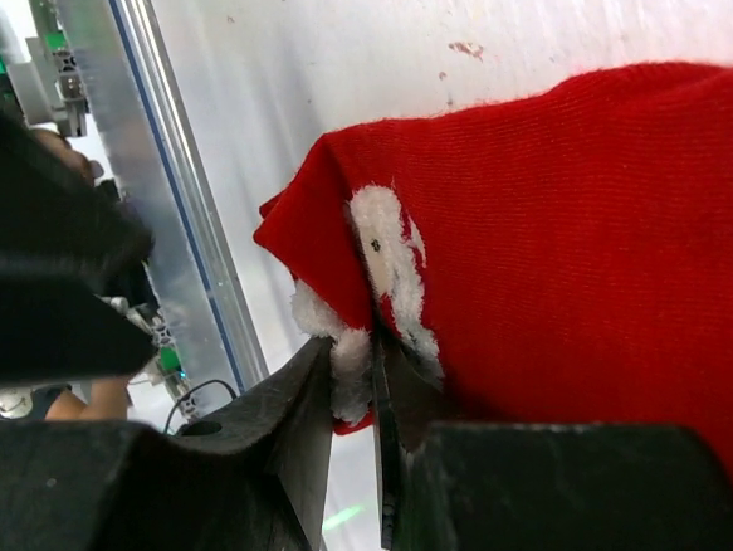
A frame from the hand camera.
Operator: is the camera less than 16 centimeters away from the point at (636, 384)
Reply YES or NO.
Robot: YES
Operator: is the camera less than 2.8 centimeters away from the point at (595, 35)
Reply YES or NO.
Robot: NO
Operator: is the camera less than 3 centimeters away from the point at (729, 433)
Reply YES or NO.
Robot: NO
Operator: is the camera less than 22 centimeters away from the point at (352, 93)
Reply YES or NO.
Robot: YES
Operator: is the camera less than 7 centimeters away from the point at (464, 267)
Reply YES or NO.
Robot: NO
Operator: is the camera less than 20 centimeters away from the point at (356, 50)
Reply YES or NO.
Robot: YES
